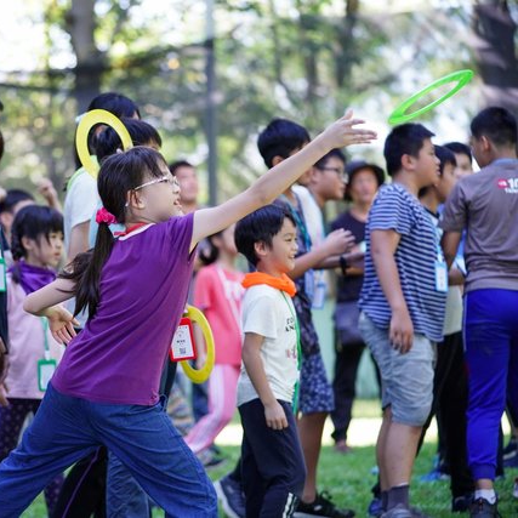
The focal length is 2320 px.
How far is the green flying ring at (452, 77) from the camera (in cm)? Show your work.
Edge pixels: (388, 123), (472, 71)
True span ≈ 37.4 cm
Span in the image = √((472 - 388)² + (123 - 71)²) = 99 px
Depth = focal length · true span / span in the image = 2320 · 37.4 / 99 = 876.4 cm
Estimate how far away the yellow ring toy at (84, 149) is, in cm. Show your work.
Edge pixels: (82, 167), (126, 128)
True span ≈ 22.8 cm
Span in the image = √((126 - 82)² + (167 - 128)²) = 59 px
Depth = focal length · true span / span in the image = 2320 · 22.8 / 59 = 896.5 cm
